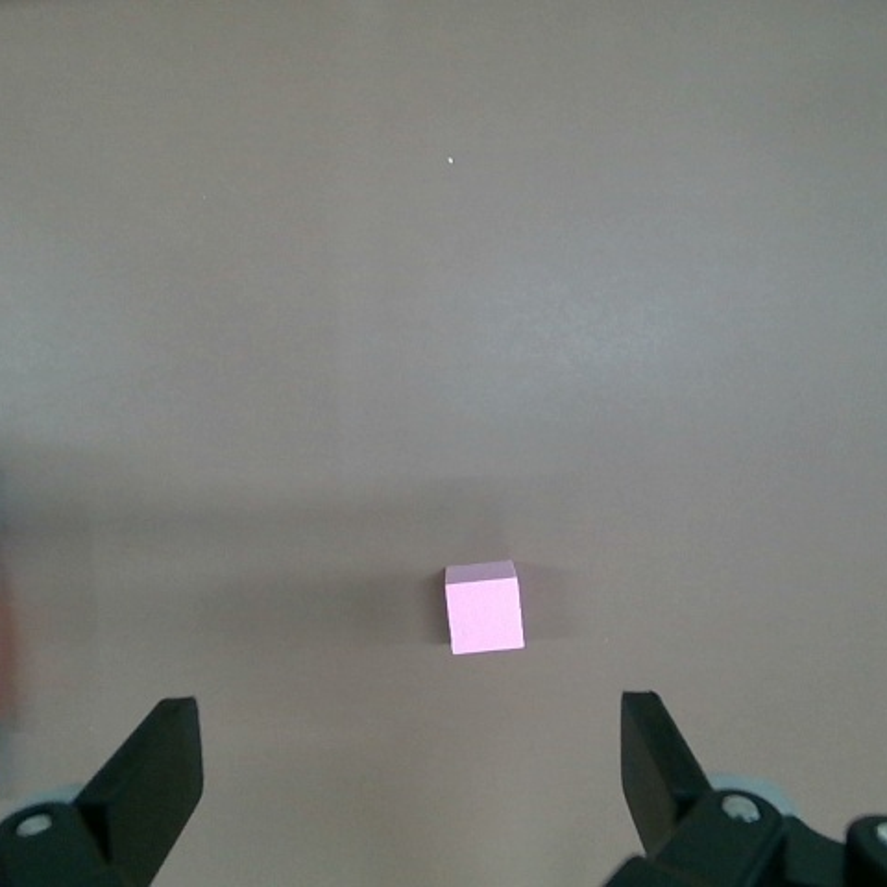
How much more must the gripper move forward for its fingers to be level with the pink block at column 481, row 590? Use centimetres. Roughly 41.9cm ahead of the tips.
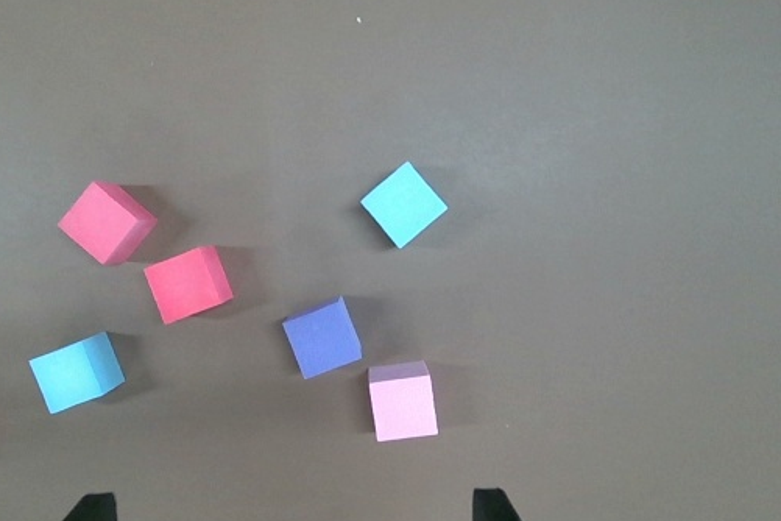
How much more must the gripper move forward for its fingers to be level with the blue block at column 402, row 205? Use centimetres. Roughly 41.7cm ahead of the tips.
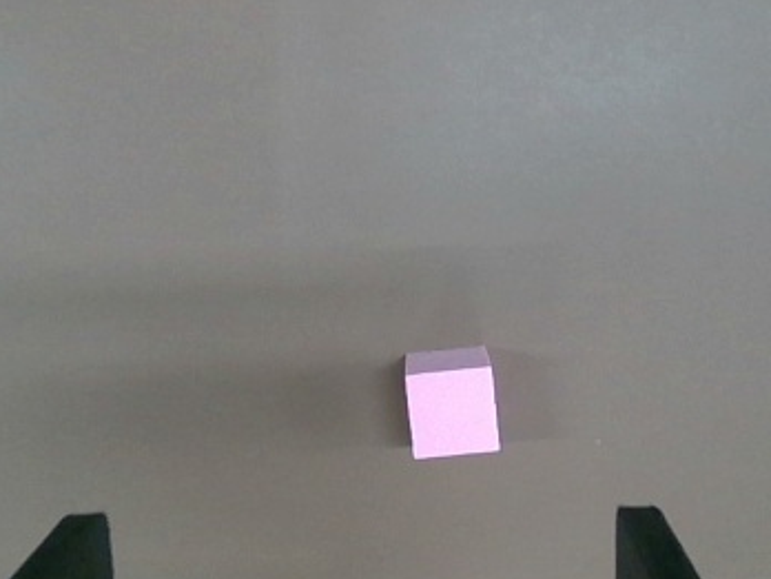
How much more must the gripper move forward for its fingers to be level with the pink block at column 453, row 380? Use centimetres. Roughly 41.8cm ahead of the tips.
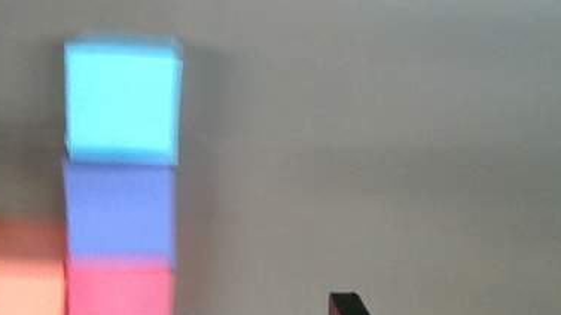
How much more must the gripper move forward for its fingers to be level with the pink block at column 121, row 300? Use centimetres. Roughly 16.9cm ahead of the tips.
